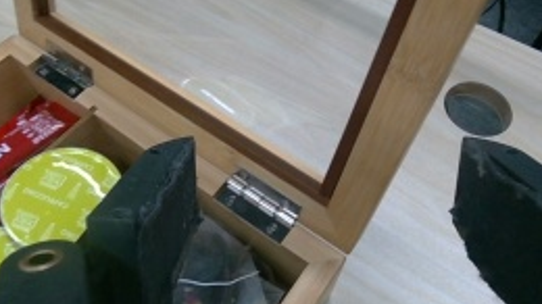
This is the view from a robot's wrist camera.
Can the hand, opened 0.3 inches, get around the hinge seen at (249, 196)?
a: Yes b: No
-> b
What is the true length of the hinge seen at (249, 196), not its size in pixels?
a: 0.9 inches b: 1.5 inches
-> b
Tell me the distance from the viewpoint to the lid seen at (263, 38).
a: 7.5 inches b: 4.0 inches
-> a
